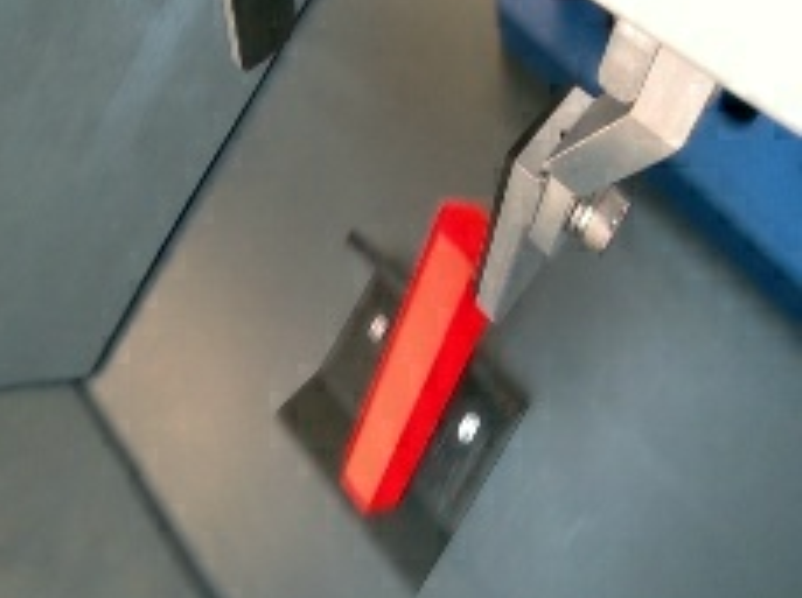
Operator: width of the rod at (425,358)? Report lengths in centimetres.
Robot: 3.8 cm
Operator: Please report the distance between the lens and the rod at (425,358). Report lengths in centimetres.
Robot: 27.3 cm
